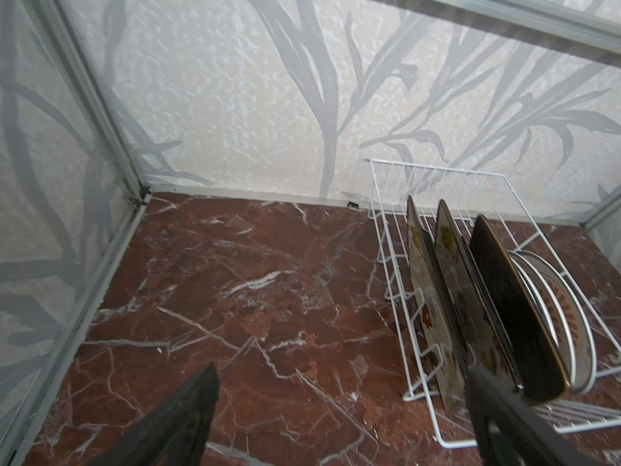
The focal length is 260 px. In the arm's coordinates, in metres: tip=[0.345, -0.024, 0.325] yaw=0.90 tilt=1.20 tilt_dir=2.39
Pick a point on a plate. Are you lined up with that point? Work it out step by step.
Plate: pixel (535, 277)
Where the gripper would land if lowered straight down: (288, 454)
Error right in the picture ≈ 0.291 m
Error up in the picture ≈ 0.158 m
Picture right, in the arm's axes = (cos(yaw), sin(yaw)) = (cos(0.90), sin(0.90)) = (0.622, 0.783)
Picture up, in the arm's axes = (-sin(yaw), cos(yaw)) = (-0.783, 0.622)
Move = error right × picture right + error up × picture up = 0.291 × (0.622, 0.783) + 0.158 × (-0.783, 0.622) = (0.057, 0.326) m
New position = tip + move = (0.345, -0.024) + (0.057, 0.326) = (0.402, 0.302) m
Length of the move = √(0.057² + 0.326²) = 0.331 m
Lined up (within 0.02 m)? 0.331 ≥ 0.02, so no
